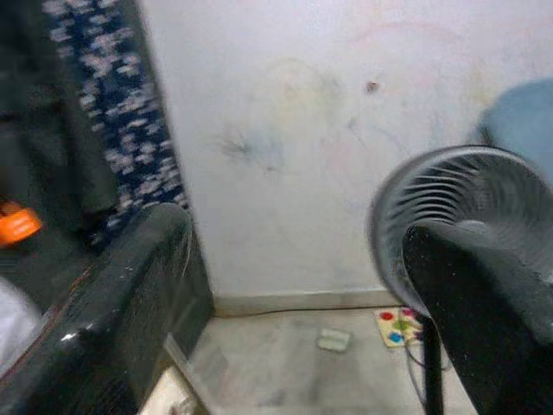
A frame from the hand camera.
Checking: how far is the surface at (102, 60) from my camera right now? Around 34.3 in.
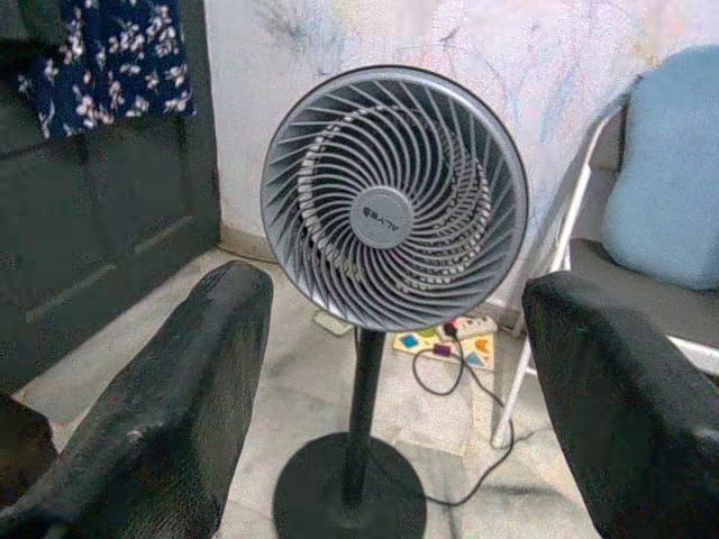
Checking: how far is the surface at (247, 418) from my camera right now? Around 3.4 in.
